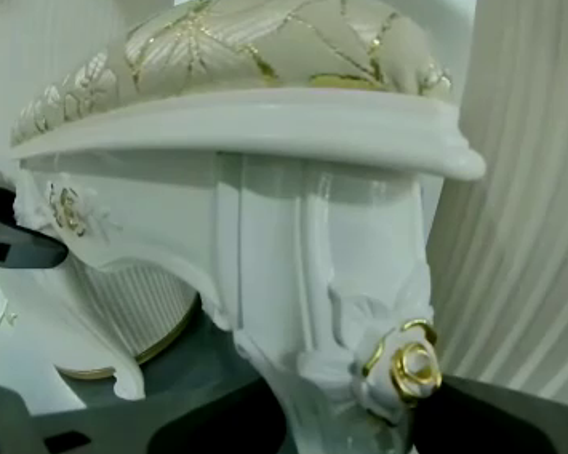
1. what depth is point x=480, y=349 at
Approximately 21.7 centimeters.
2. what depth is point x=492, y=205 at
Approximately 19.9 centimeters.
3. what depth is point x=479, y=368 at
Approximately 22.2 centimeters.
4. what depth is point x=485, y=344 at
Approximately 21.4 centimeters.
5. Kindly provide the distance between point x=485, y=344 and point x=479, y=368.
About 4.4 centimeters.
